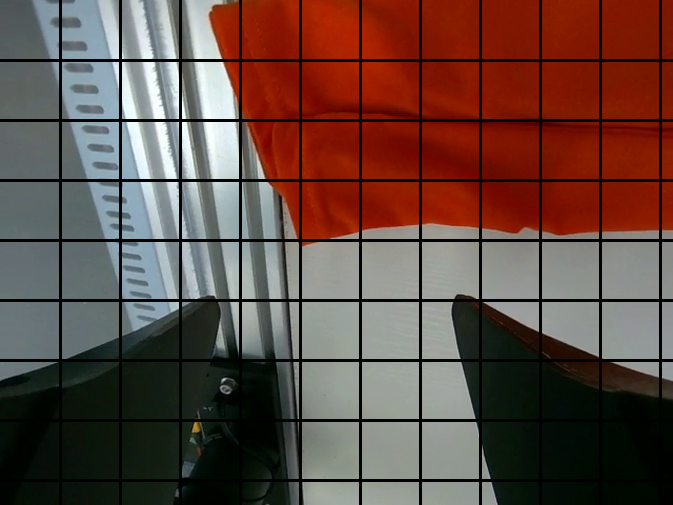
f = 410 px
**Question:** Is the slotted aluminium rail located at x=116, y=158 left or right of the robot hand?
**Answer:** left

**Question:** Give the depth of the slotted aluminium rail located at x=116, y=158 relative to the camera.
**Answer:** 24.5 cm

